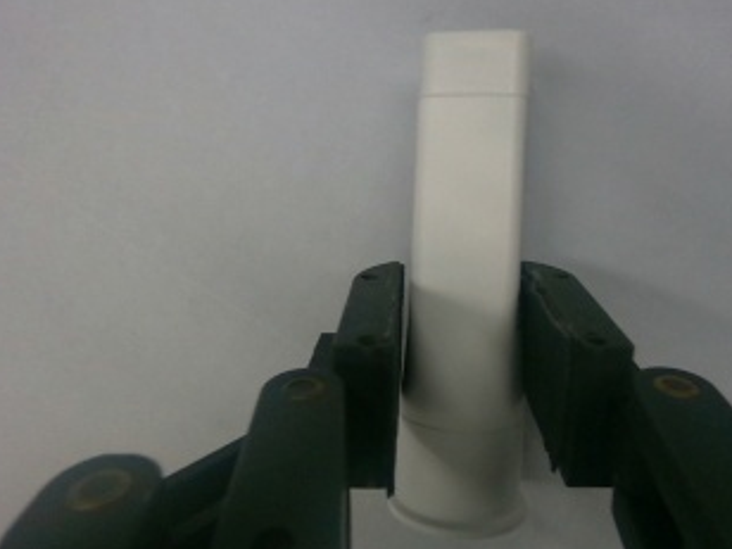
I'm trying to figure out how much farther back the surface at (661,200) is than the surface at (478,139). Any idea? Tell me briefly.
Just about 2 cm.
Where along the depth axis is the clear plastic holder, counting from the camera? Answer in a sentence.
This photo doesn't show any clear plastic holder.
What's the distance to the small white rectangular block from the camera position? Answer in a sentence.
It's about 8 cm away.
